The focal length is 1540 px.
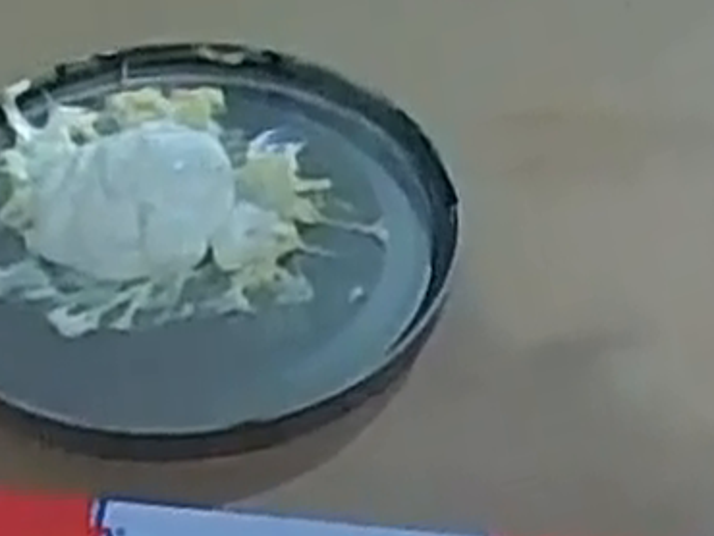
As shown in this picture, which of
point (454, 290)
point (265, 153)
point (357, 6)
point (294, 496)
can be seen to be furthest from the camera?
point (357, 6)

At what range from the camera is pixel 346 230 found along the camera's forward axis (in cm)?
47.8

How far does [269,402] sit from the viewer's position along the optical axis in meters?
0.420

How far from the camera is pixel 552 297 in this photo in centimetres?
46.5

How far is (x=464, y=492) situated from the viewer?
41.8 centimetres

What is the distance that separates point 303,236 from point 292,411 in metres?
0.073

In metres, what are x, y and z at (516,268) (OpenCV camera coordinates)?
(0.048, 0.000, 0.472)

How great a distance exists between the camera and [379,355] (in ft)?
1.447

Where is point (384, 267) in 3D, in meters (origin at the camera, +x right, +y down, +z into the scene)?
(0.008, 0.000, 0.468)

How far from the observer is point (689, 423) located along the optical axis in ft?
1.440

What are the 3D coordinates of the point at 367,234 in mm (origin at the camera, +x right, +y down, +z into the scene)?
(3, -11, 478)

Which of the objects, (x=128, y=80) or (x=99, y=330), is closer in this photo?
(x=99, y=330)

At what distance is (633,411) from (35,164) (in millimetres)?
203

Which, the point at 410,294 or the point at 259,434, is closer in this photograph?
the point at 259,434

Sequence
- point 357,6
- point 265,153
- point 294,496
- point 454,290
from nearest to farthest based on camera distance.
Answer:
point 294,496, point 454,290, point 265,153, point 357,6

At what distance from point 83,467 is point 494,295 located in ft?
0.431

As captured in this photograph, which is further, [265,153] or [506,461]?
[265,153]

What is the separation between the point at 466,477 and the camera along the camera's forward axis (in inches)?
16.64

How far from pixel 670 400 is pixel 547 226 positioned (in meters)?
0.077

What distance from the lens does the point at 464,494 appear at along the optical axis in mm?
418

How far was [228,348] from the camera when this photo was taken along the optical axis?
0.441 m

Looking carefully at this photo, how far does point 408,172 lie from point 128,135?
0.091 metres

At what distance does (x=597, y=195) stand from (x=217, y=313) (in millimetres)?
135
